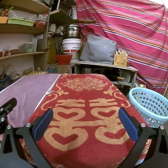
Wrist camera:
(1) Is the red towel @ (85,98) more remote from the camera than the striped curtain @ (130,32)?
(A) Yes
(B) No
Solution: B
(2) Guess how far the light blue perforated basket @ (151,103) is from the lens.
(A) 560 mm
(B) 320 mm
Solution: B
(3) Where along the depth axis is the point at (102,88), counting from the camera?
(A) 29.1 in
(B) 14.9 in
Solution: B
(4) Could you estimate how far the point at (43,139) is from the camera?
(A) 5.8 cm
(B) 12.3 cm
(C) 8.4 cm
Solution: B
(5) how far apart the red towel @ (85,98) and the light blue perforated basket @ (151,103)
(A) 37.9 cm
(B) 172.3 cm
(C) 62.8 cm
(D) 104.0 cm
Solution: A
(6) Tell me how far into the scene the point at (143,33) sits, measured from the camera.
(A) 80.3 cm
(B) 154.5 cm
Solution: A
